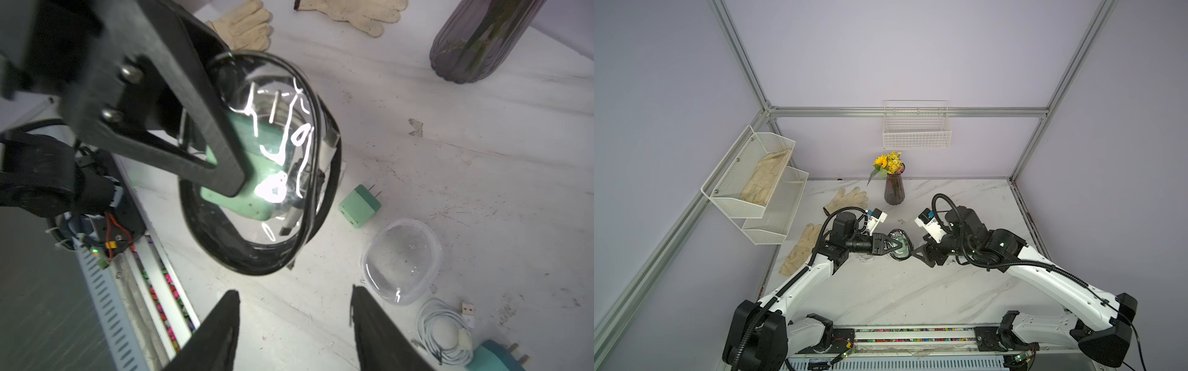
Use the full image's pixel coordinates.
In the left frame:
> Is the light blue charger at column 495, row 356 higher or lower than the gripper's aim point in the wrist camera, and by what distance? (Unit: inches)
6.9 in down
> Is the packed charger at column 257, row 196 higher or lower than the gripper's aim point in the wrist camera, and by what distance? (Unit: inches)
1.4 in up
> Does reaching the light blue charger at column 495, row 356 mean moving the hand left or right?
right
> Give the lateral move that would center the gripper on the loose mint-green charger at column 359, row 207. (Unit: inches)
3.5 in right
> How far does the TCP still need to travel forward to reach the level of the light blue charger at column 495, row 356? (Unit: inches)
about 2.5 in
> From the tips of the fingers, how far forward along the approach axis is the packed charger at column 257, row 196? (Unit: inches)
about 1.0 in
